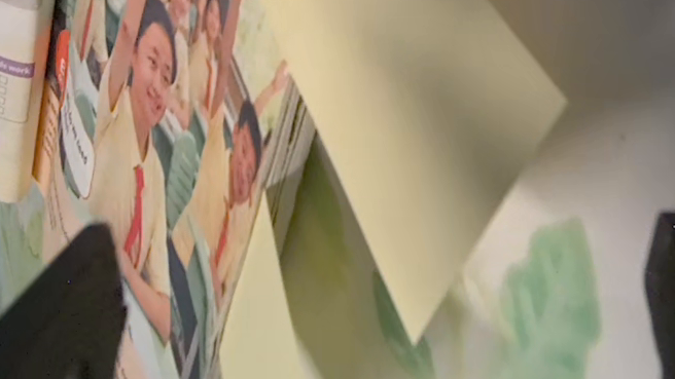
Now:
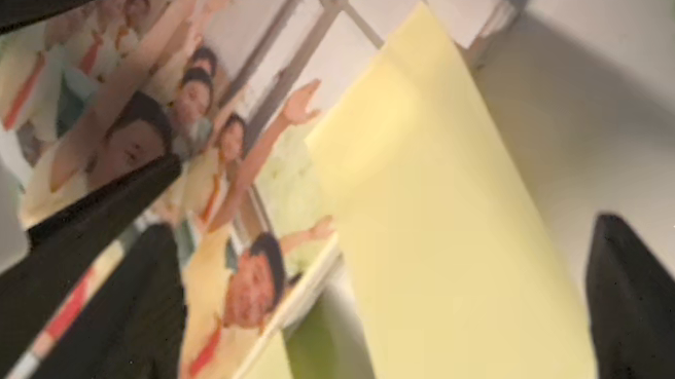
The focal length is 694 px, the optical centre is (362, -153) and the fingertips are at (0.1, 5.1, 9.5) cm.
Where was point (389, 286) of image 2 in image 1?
[341, 113]
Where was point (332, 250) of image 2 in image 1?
[288, 95]
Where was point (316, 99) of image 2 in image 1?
out of view
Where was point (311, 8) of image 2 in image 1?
out of view
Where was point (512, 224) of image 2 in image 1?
out of view
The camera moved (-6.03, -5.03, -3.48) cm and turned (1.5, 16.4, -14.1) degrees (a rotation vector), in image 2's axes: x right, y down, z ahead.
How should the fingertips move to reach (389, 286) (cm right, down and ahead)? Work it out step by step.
Same point in image 1: (341, 113)
Lens distortion: small
Without the rotation = (341, 113) rotated by (-1.5, -16.4, 14.1) degrees = (62, 113)
Disparity in x = 62 - 389 = -327 px
Pixels from centre = 62 - 362 = -300 px
Depth = (focal length · move right - pixels from centre · move ahead) / disparity = (694 · (-6.03) - (-300) · (-3.48)) / (-327) = (-4184.82 - 1044) / (-327) = -5228.82 / (-327) = 16.0 cm
Right of the camera ≈ 0.6 cm
Down from the camera ≈ 9.5 cm
From the fingertips = (right, down, depth) - fingertips = (0.6, 9.5, 16.0) - (0.1, 5.1, 9.5) = (0.5, 4.4, 6.5) cm
If I closed now, would that point be between the fingertips? no
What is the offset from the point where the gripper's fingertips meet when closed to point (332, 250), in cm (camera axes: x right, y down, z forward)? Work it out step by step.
Same point in image 1: (288, 95)
Lens distortion: small
Without the rotation = (288, 95) rotated by (-1.5, -16.4, 14.1) degrees = (6, 85)
Disparity in x = 6 - 332 = -326 px
Pixels from centre = 6 - 362 = -356 px
Depth = (focal length · move right - pixels from centre · move ahead) / disparity = (694 · (-6.03) - (-356) · (-3.48)) / (-326) = (-4184.82 - 1238.88) / (-326) = -5423.7 / (-326) = 16.6 cm
Right of the camera ≈ -0.7 cm
Down from the camera ≈ 9.0 cm
From the fingertips = (right, down, depth) - fingertips = (-0.7, 9.0, 16.6) - (0.1, 5.1, 9.5) = (-0.8, 3.9, 7.1) cm
If I closed now, would that point be between the fingertips? no
